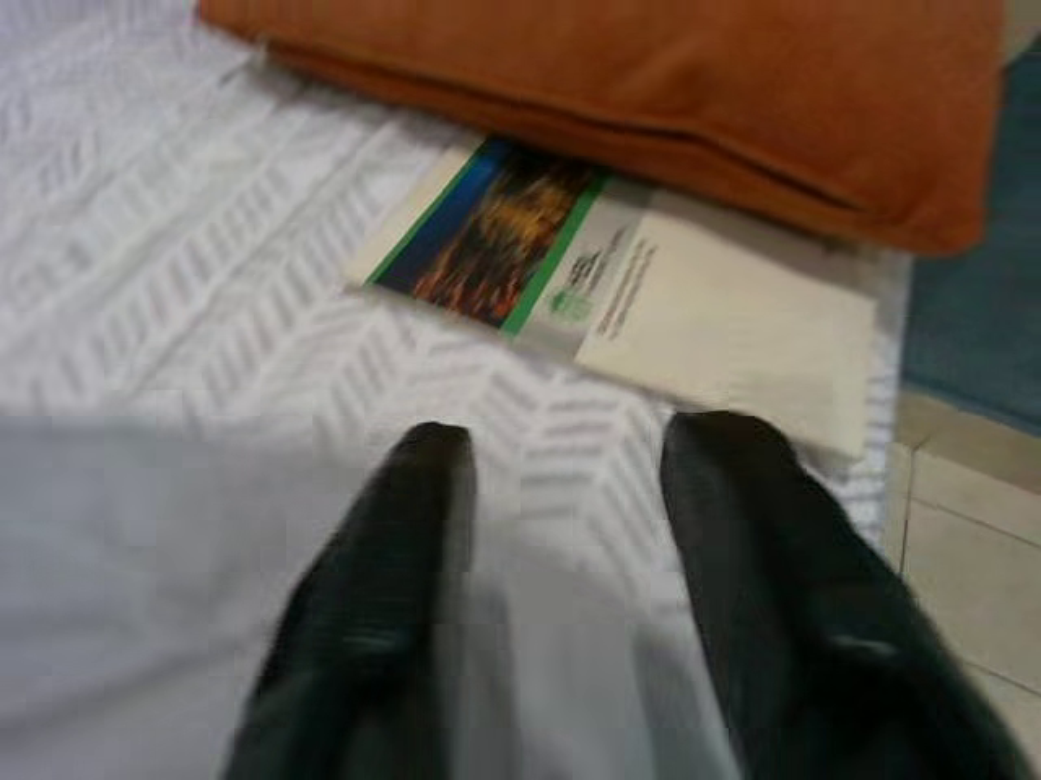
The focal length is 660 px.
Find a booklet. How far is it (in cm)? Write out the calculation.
Location: (680, 296)
Endpoints: (405, 200), (869, 357)
Span in pixels = √((869 − 405)² + (357 − 200)²) = 490 px
Physical span ≈ 28.0 cm
Depth = focal length × physical span ÷ span in pixels = 660 × 28.0 ÷ 490 = 37.7 cm
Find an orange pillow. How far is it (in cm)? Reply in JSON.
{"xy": [836, 117], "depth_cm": 33.2}
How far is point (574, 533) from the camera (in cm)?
28.6
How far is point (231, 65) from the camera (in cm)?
48.3
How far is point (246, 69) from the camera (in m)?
0.482
